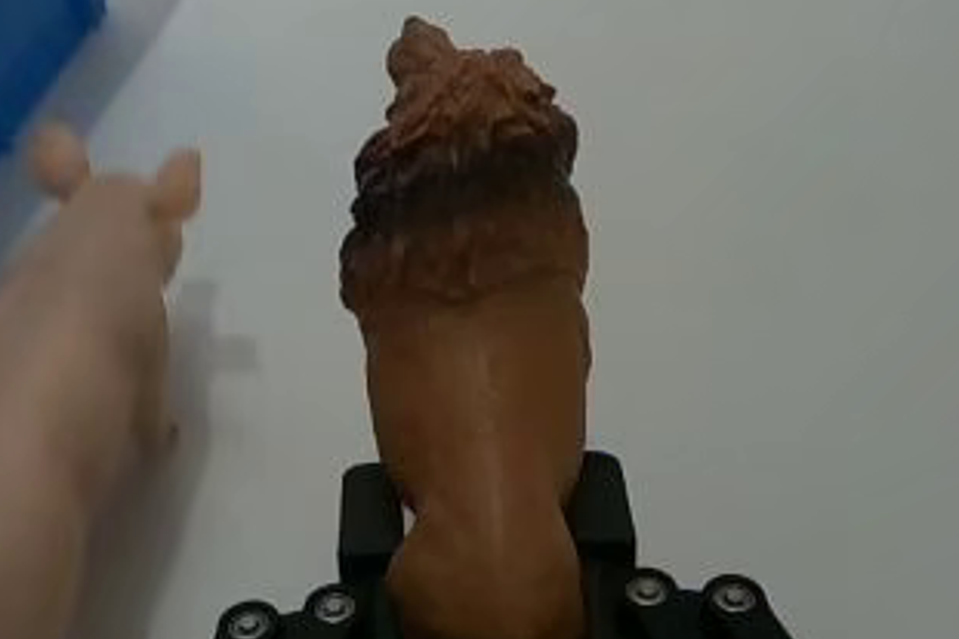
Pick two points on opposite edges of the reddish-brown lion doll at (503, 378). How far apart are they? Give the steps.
Real size: about 2.8 cm
Endpoints: (367, 382), (586, 376)
Size in pixels = sqrt((586 - 367)^2 + (382 - 376)^2) = 219 px
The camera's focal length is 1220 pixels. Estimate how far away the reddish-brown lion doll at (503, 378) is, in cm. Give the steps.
Distance from the camera = focal length * real size / size in pixels = 1220 * 2.8 / 219 = 15.6 cm
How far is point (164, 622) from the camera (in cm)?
19.3
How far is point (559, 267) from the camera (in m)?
0.157
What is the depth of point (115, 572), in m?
0.199
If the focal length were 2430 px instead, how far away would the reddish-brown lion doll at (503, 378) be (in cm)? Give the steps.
Distance from the camera = focal length * real size / size in pixels = 2430 * 2.8 / 219 = 31.1 cm
